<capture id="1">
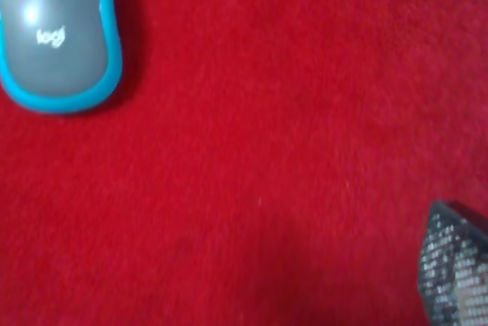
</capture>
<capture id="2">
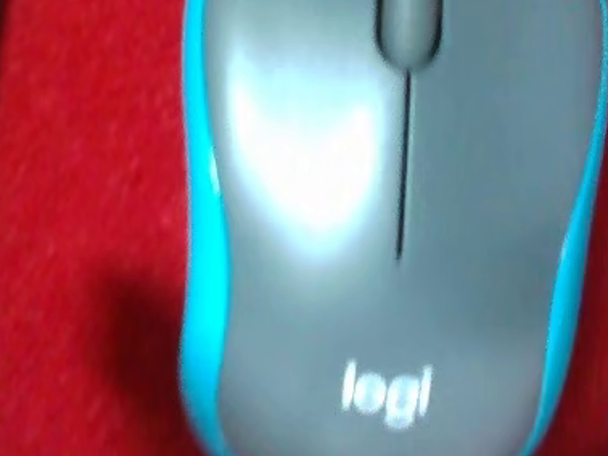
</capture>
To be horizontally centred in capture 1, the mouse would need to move right.
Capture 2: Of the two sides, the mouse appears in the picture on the right.
